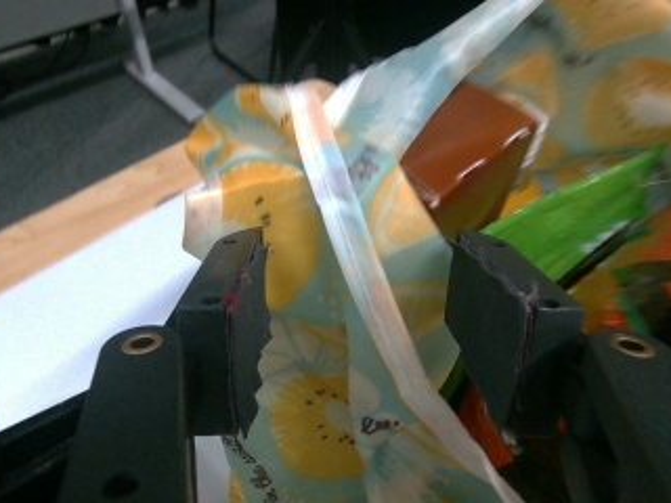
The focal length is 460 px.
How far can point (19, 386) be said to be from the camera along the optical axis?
0.874ft

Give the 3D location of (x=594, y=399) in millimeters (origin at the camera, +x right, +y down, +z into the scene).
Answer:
(36, 21, 65)

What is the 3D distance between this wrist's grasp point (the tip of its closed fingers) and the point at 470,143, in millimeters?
53

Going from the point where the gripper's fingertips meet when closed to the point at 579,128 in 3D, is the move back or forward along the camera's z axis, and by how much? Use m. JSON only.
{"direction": "forward", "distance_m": 0.072}

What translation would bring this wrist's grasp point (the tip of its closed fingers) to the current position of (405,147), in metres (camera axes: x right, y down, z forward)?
(0.014, -0.035, 0.007)

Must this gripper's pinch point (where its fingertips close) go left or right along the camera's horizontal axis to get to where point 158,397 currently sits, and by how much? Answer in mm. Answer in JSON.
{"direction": "left", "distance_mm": 28}

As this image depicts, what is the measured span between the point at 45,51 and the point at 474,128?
7.033 ft

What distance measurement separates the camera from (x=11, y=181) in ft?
4.214

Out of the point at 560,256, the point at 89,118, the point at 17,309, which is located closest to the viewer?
the point at 560,256

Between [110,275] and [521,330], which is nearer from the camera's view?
[521,330]

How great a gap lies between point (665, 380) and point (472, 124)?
90 millimetres

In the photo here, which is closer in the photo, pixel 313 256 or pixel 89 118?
pixel 313 256

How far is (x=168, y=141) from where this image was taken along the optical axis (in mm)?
1431

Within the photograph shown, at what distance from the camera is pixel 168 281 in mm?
323

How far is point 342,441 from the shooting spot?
130 mm

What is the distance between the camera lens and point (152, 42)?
1.847 meters

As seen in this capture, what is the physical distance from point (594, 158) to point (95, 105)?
171.8 cm

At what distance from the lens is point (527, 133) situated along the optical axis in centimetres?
13.5

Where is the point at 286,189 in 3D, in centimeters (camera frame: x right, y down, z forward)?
(-1.1, -1.4, 10.2)

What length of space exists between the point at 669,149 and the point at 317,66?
54.65 inches

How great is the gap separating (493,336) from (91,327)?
0.288 m

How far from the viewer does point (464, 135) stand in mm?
131

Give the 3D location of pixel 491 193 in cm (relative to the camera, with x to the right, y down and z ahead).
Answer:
(4.7, -1.7, 13.9)

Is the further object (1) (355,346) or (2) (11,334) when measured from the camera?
(2) (11,334)

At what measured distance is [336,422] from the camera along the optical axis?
0.130m

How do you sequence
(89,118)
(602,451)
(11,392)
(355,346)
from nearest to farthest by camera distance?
(602,451), (355,346), (11,392), (89,118)

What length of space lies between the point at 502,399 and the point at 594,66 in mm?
149
